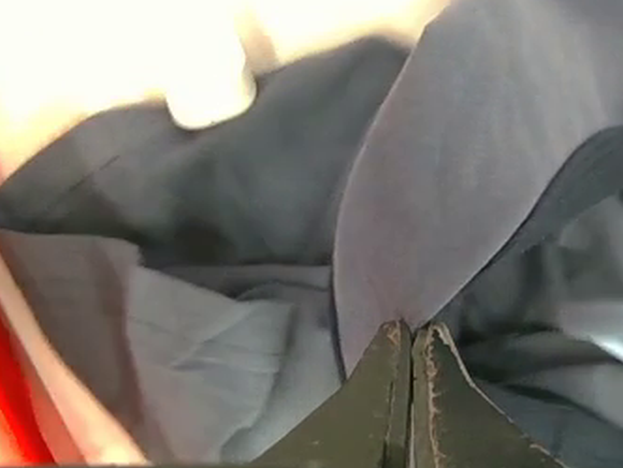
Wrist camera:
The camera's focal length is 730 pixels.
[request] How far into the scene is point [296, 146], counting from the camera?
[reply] 25.9 cm
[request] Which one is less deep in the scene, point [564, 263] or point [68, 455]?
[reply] Point [564, 263]
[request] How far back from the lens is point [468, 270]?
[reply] 19.2 cm
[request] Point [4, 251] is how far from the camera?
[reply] 25.3 cm
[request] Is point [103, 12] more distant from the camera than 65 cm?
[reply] No
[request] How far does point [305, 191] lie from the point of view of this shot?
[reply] 26.1 cm
